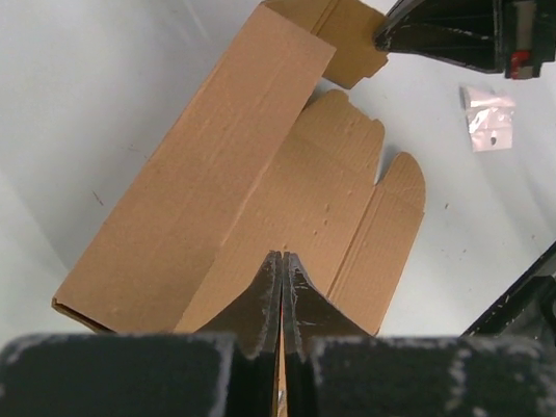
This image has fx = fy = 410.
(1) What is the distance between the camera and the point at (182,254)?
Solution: 17.1 cm
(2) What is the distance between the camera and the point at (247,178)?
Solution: 18.9 cm
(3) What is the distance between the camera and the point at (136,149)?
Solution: 26.8 cm
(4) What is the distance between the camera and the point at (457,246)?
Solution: 35.6 cm
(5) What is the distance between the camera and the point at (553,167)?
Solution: 41.8 cm
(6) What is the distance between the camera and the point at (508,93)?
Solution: 40.9 cm
